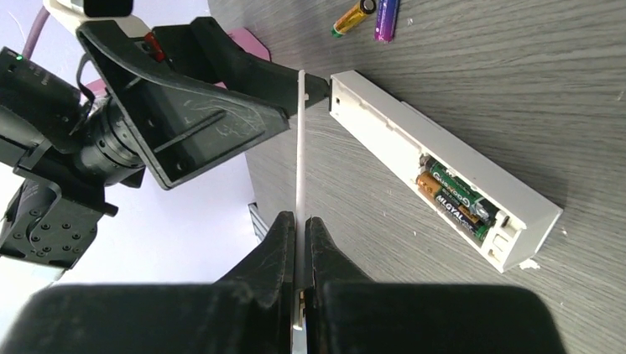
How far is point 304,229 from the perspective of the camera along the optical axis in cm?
12.2

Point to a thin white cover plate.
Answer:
(298, 163)

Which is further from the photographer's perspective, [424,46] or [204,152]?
[204,152]

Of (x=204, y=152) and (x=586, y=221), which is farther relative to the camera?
(x=204, y=152)

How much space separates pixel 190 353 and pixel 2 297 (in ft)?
1.248

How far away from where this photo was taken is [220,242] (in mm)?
817

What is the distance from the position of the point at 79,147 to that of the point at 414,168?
246mm

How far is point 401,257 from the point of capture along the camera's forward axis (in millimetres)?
267

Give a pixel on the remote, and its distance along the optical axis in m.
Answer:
(446,179), 0.168 m

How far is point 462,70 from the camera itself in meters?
0.167

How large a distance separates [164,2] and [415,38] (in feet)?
1.984

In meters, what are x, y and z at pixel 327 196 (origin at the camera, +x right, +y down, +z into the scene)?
(0.015, 0.020, 0.366)

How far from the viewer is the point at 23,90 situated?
9.37 inches

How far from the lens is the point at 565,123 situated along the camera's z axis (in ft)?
0.432

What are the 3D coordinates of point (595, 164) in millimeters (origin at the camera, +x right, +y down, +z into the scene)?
(98, -4, 126)

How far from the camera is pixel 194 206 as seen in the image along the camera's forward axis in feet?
2.532

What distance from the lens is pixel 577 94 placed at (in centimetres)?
12.5

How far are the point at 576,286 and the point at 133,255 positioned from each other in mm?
777

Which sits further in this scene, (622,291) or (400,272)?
(400,272)
